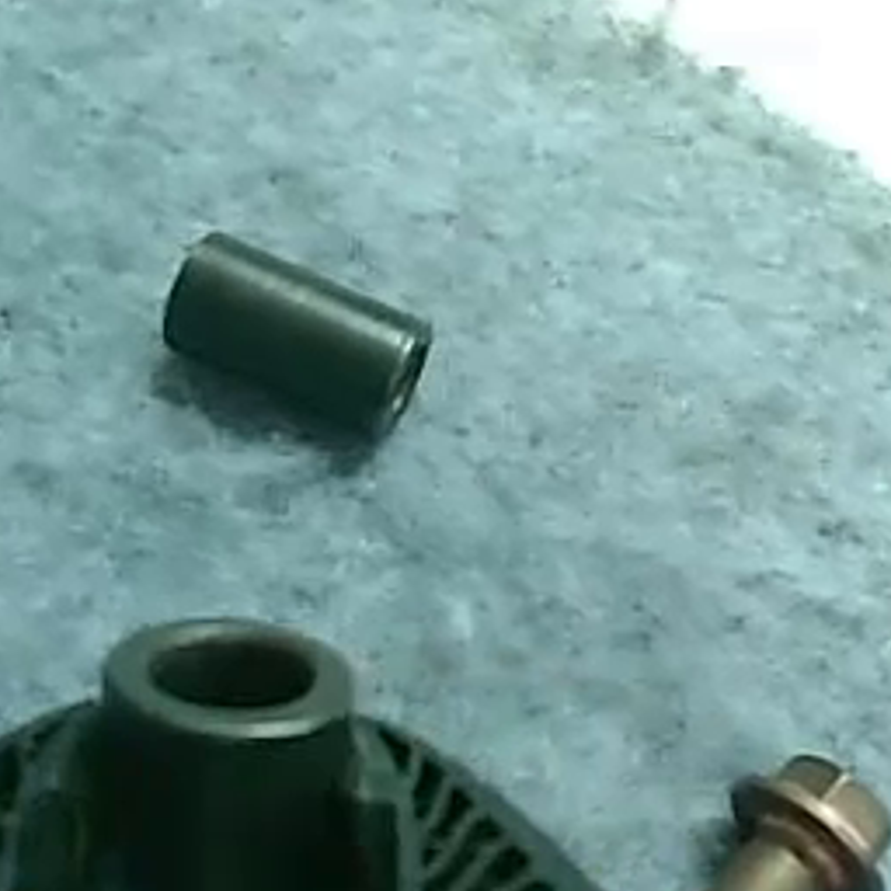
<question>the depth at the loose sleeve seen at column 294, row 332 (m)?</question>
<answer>about 0.214 m</answer>
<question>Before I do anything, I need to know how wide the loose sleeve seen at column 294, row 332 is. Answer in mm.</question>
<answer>about 18 mm</answer>
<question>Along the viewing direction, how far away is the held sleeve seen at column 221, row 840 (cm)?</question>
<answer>about 11.7 cm</answer>
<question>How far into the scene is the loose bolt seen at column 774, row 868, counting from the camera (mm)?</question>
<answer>about 185 mm</answer>
